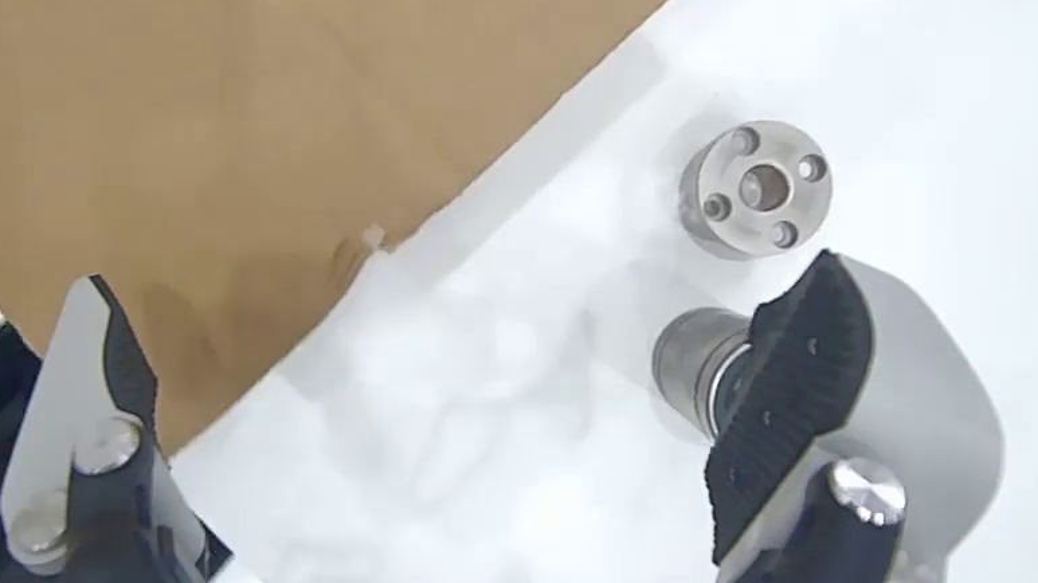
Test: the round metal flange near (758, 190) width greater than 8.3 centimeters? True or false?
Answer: False.
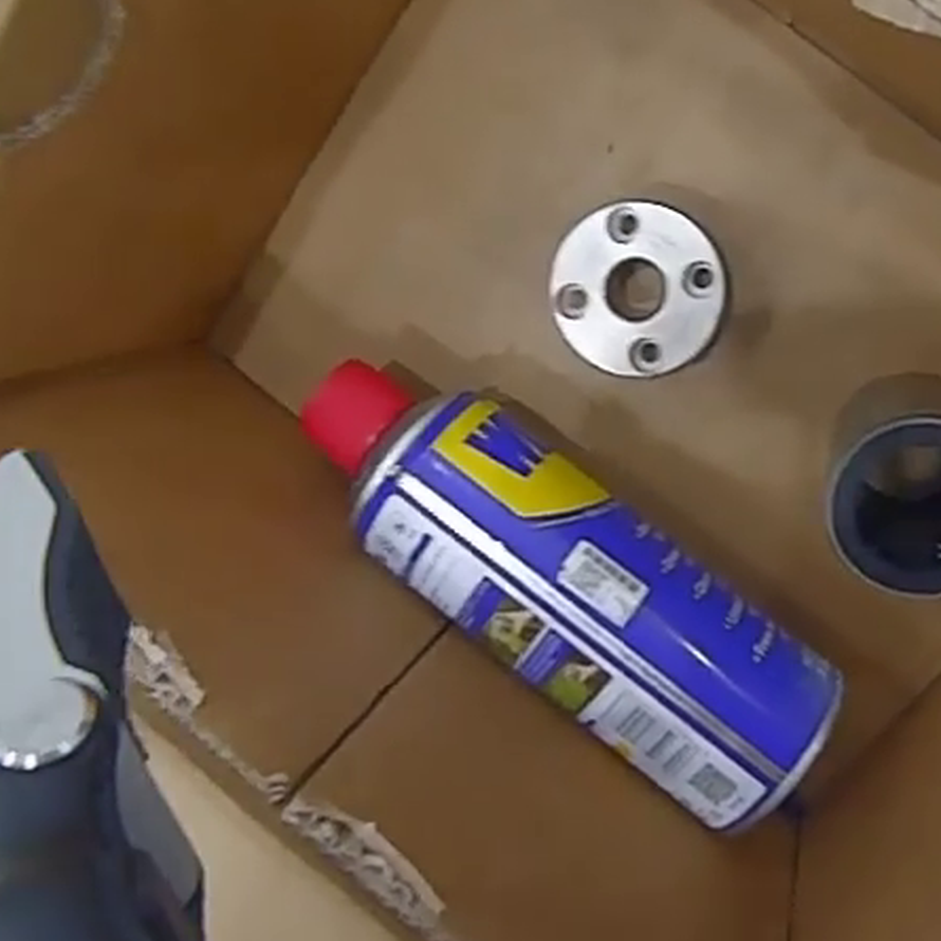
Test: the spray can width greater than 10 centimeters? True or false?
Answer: False.
